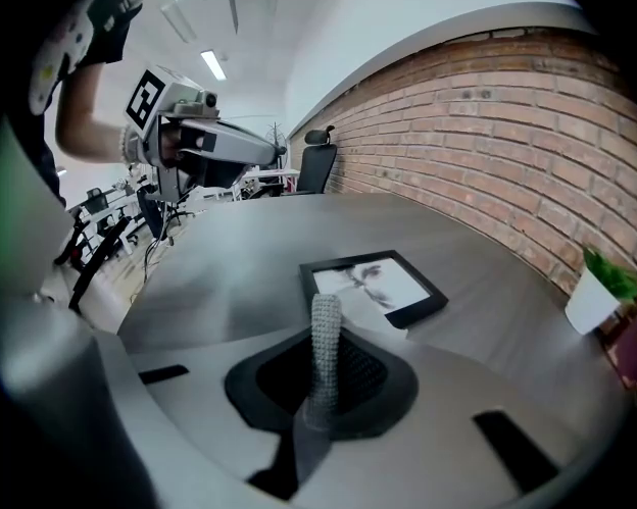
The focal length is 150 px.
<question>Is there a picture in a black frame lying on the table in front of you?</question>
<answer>Yes, a picture in a black frame is lying on the table.</answer>
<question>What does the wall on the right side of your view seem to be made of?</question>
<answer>The wall seems to be made of reddish-brown bricks.</answer>
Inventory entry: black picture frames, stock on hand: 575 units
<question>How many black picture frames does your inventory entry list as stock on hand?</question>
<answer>The inventory entry lists 575 units on hand.</answer>
<question>Which one is closer to the lens, the spot at column 363, row 204 or the spot at column 341, row 354, in this image?</question>
<answer>spot at column 341, row 354</answer>
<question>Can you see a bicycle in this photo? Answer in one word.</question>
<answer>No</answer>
